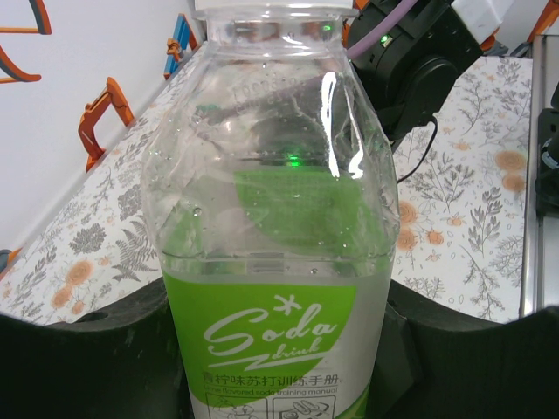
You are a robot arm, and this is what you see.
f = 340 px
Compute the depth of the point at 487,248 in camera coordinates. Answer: 42.3 centimeters
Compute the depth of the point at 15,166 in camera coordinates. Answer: 56.4 centimeters
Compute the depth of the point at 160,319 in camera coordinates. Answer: 7.7 centimeters
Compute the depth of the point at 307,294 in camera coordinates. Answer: 7.0 centimeters
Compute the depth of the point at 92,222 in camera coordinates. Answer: 57.5 centimeters
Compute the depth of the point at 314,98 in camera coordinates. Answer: 7.0 centimeters
